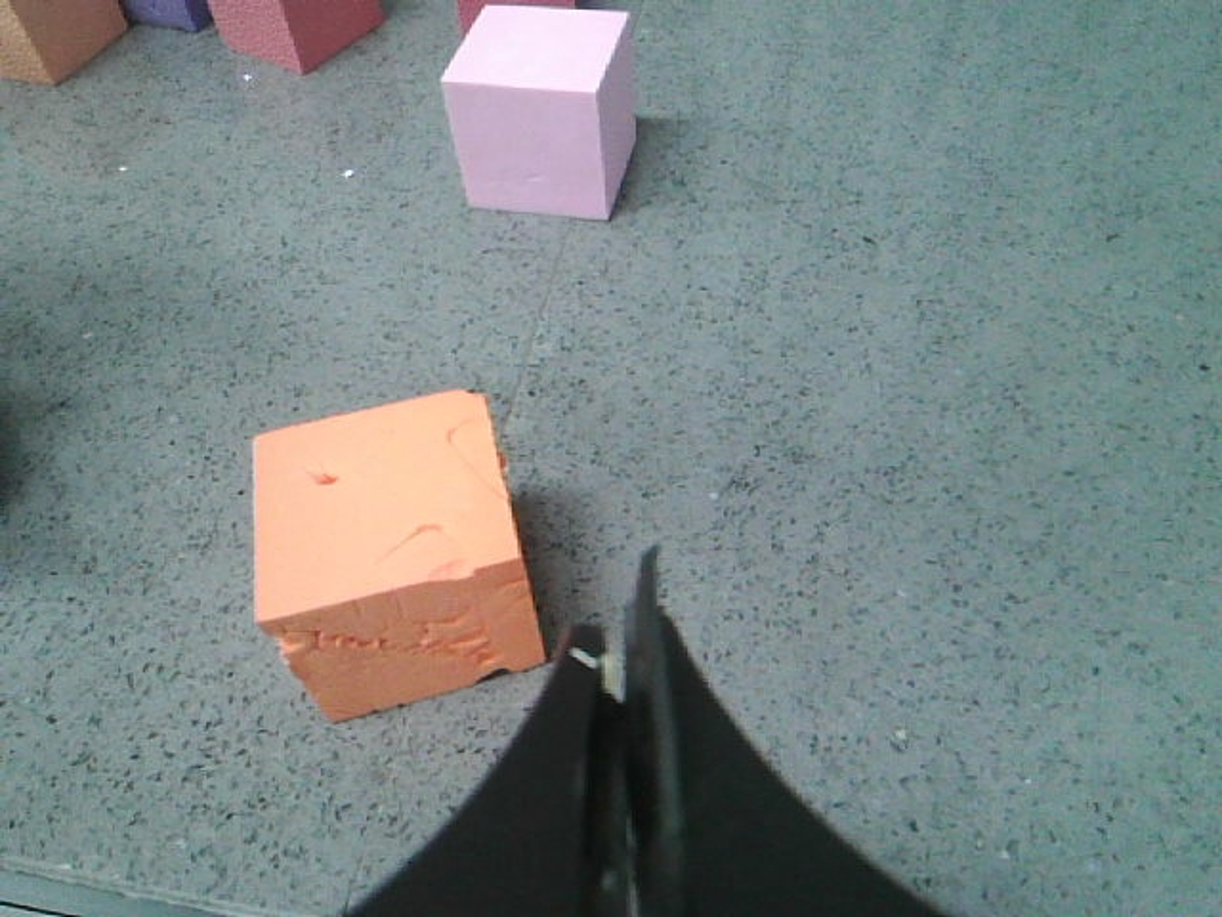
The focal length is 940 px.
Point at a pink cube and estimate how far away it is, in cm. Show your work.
Pixel: (298, 37)
Edges: (222, 37), (359, 37)
Size in pixels = 359 - 222 = 137 px
Real size ≈ 7.2 cm
Depth = focal length × real size / size in pixels = 940 × 7.2 / 137 = 49.4 cm
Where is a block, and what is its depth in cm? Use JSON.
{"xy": [392, 591], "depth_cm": 22.4}
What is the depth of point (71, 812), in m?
0.255
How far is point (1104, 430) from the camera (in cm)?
31.6
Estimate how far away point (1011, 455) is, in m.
0.311
